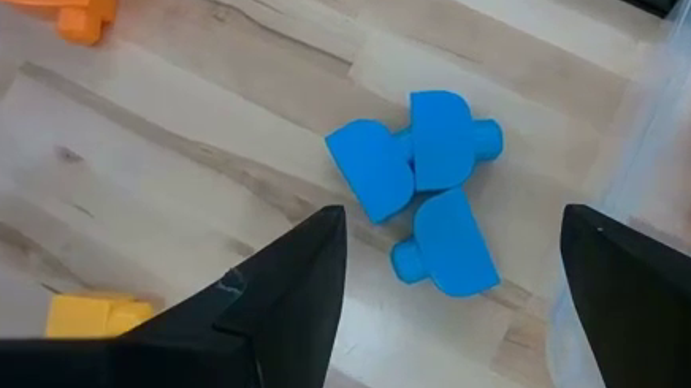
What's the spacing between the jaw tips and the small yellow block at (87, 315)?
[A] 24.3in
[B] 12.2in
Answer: B
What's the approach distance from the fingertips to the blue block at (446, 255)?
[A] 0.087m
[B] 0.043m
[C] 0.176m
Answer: C
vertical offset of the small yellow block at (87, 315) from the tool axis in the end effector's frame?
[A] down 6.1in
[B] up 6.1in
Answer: A
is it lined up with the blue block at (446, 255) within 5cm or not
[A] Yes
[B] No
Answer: B
